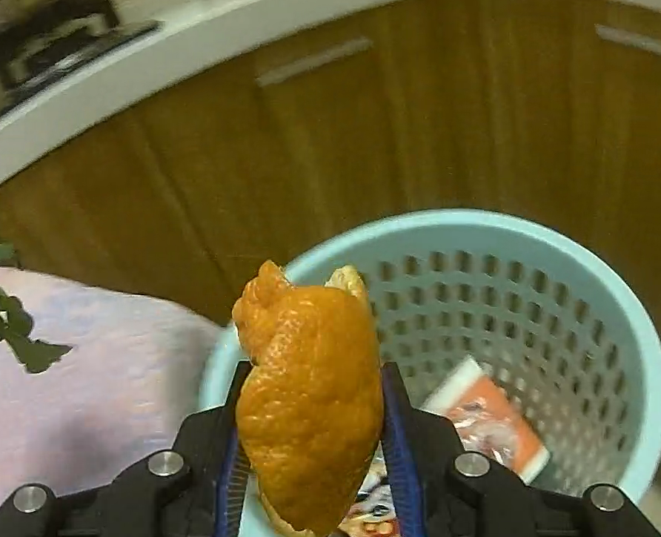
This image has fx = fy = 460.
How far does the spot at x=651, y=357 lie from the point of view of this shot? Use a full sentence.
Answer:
Along the camera's viewing axis, the spot at x=651, y=357 is 19.5cm out.
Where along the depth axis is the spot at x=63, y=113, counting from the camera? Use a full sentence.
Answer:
The estimated depth of the spot at x=63, y=113 from the camera is 37.1cm.
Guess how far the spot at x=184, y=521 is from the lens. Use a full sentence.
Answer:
Looking through the camera, the spot at x=184, y=521 is about 6.5cm away.
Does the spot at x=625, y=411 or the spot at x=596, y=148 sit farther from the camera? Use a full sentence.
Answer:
Between the spot at x=625, y=411 and the spot at x=596, y=148, the object deeper in the scene is the spot at x=596, y=148.
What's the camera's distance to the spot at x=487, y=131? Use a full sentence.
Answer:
From the viewpoint of this photo, the spot at x=487, y=131 is 65.1cm away.
